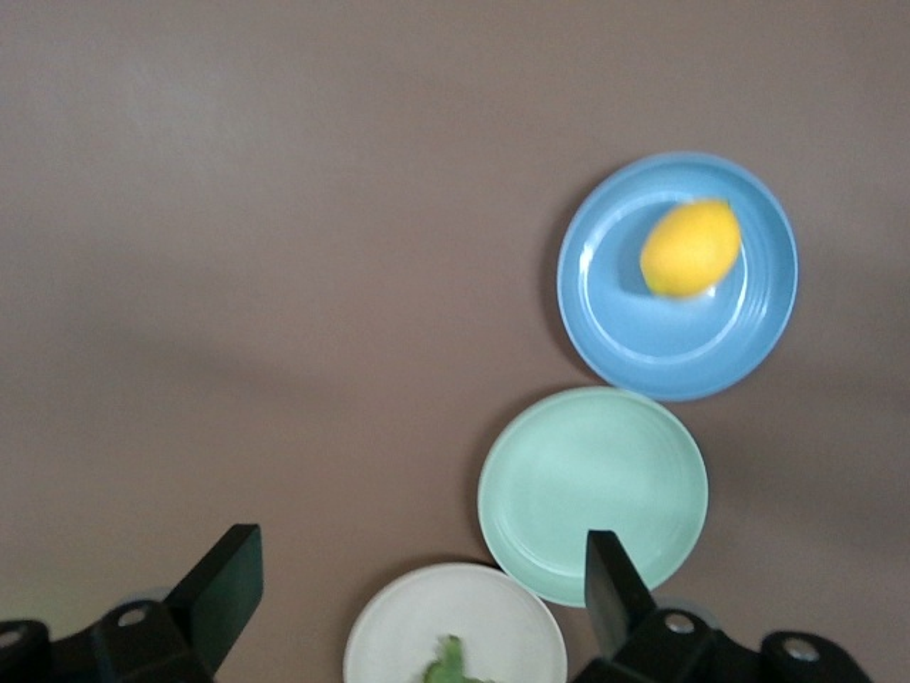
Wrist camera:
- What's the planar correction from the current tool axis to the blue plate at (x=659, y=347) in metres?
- 0.178 meters right, 0.036 meters up.
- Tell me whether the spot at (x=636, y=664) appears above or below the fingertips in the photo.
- Below.
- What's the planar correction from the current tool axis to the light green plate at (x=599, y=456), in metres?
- 0.132 meters right, 0.060 meters down.
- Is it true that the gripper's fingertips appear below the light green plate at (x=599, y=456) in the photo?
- Yes.
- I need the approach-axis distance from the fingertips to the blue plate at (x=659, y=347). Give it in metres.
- 0.304 meters.
